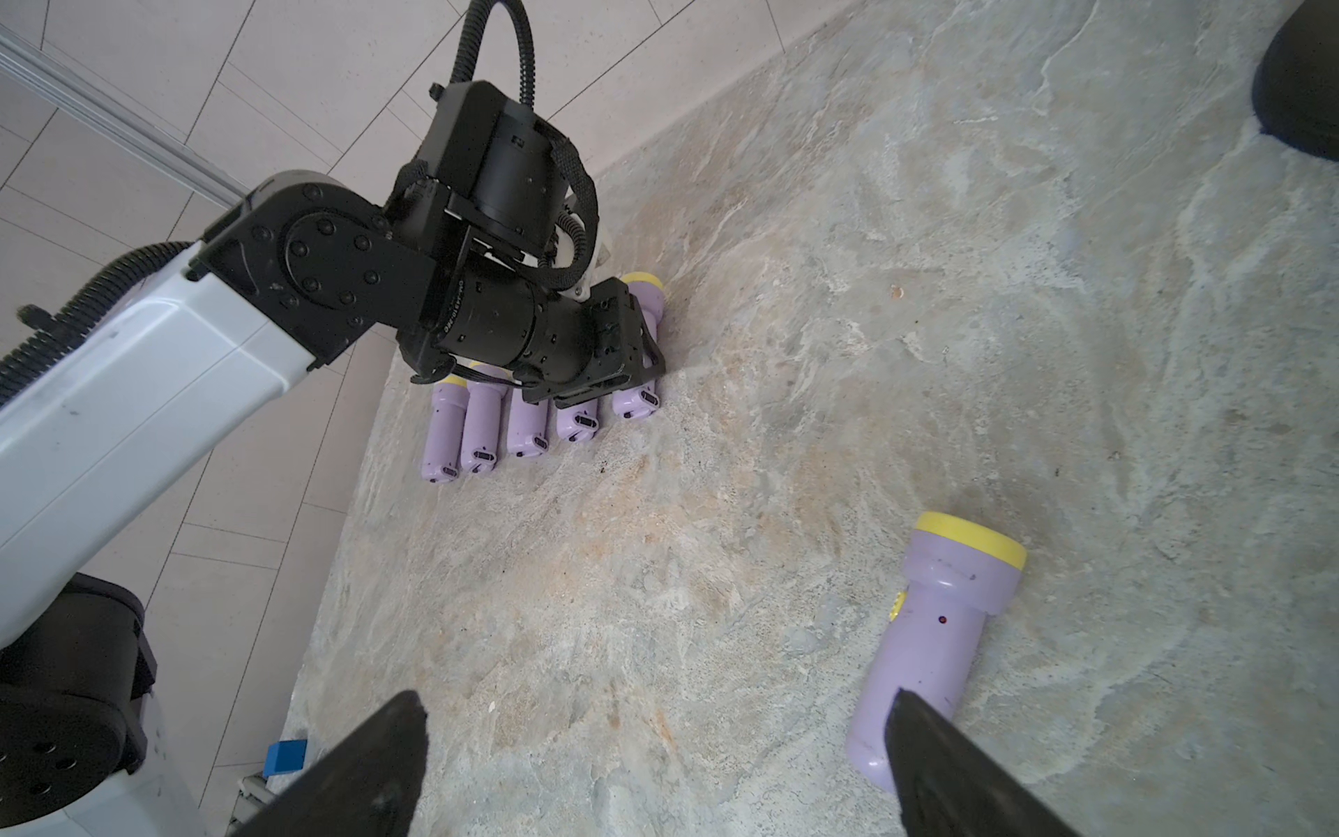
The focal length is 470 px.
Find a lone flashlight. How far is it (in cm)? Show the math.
Pixel: (936, 629)
Endpoints: (865, 776), (980, 525)
Apparent span = √((980 − 865)² + (776 − 525)²) = 276 px
Physical span ≈ 12.2 cm
Distance from the camera = focal length × physical span ÷ apparent span = 470 × 12.2 ÷ 276 = 20.8 cm
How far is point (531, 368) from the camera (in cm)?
31.7
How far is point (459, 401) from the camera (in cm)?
56.5
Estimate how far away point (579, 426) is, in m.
0.425
